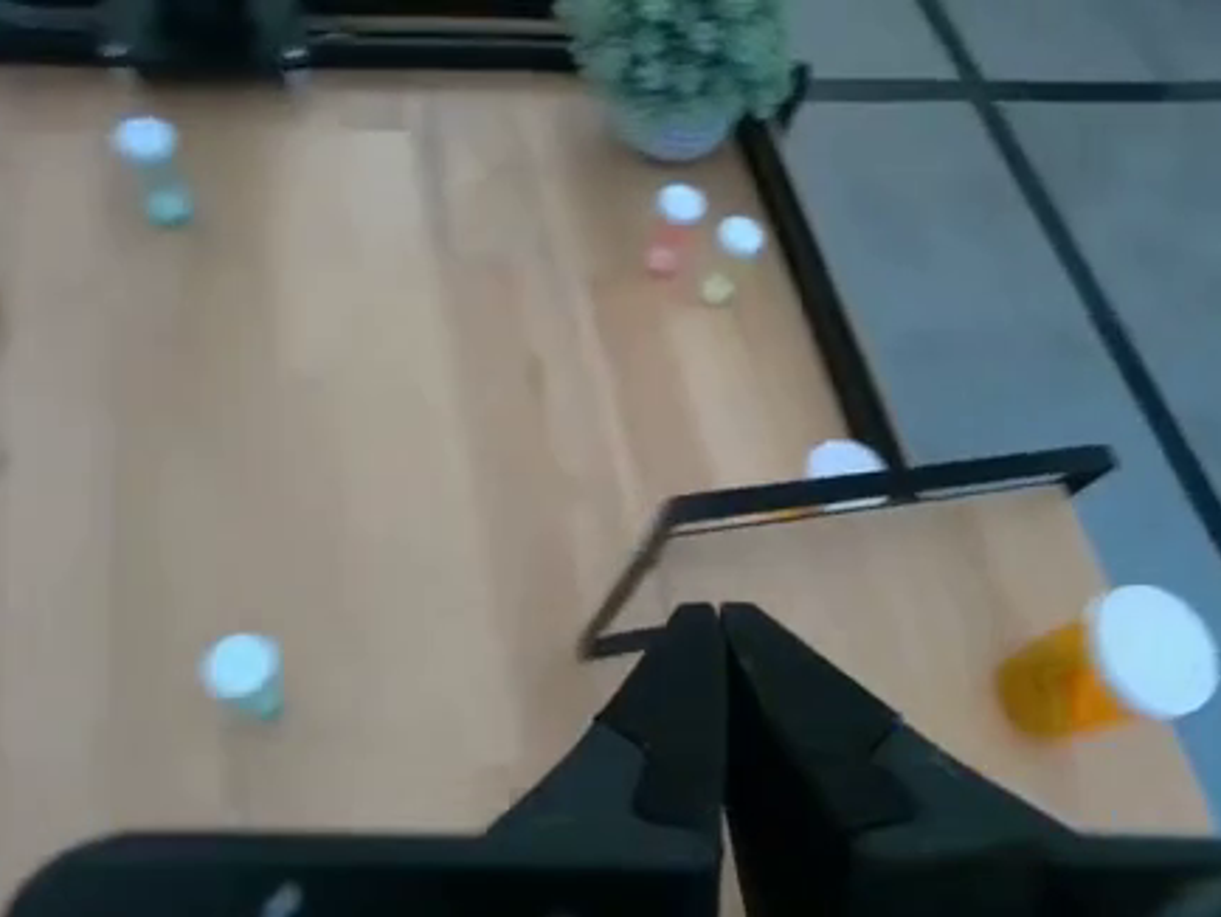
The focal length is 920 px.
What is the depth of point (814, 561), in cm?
36.7
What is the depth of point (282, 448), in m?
0.50
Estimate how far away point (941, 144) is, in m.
2.04
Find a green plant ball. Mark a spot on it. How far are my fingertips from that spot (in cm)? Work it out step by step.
Where the fingertips would meet: pixel (708, 662), depth ≈ 10.9 cm
Green plant ball: pixel (679, 57), depth ≈ 55.6 cm
Ahead = object depth − fingertip depth = 55.6 − 10.9 = 44.7 cm
Right of the fingertips ≈ 2.6 cm
Down from the fingertips ≈ -29.3 cm
Total distance = √(ahead² + right² + down²) = √(44.7² + 2.6² + (-29.3)²) = 53.5 cm
